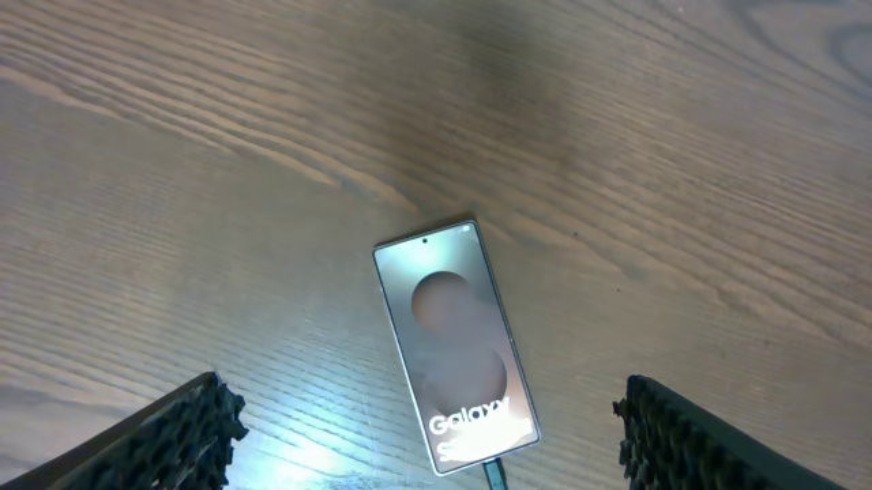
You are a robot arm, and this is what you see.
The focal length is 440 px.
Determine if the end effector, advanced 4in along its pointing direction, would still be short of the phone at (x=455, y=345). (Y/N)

Y

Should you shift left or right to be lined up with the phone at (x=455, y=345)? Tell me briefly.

Pretty sure it's right.

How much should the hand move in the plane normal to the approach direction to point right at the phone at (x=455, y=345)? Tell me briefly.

Shift 0.5in to the right and 5.0in down.

